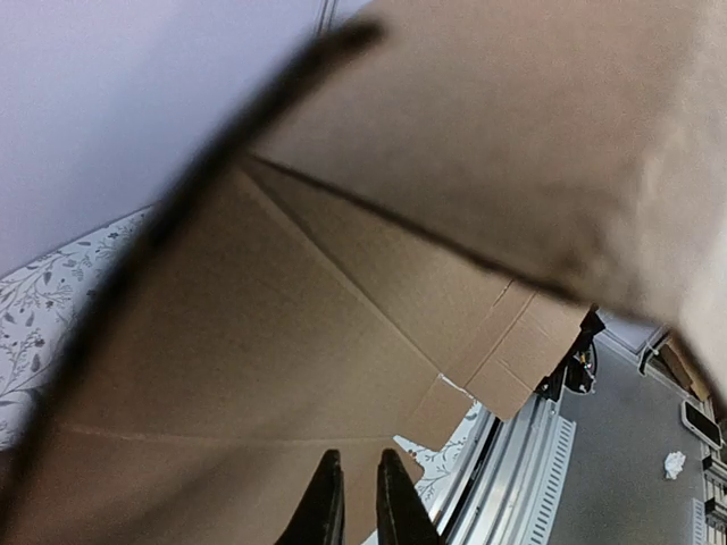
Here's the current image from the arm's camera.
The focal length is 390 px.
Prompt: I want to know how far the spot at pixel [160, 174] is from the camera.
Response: 678 mm.

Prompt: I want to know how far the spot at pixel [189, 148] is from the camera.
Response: 707 mm.

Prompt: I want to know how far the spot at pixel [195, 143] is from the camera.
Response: 716 mm.

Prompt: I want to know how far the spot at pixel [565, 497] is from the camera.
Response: 435 mm.

